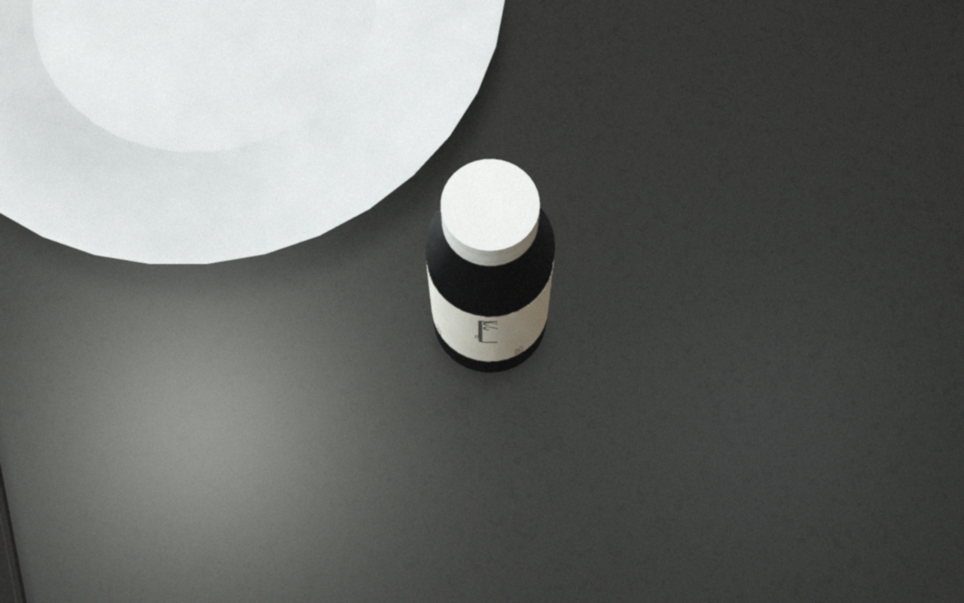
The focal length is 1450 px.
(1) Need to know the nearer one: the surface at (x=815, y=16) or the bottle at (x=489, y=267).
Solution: the bottle at (x=489, y=267)
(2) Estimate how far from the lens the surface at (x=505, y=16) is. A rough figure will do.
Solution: 59 cm
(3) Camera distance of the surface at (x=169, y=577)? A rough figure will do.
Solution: 51 cm
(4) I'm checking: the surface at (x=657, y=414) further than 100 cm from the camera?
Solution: nope
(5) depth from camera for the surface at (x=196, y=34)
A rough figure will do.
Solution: 58 cm
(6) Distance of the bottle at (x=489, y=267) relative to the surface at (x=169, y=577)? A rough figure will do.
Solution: 17 cm
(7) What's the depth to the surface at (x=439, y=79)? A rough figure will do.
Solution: 56 cm
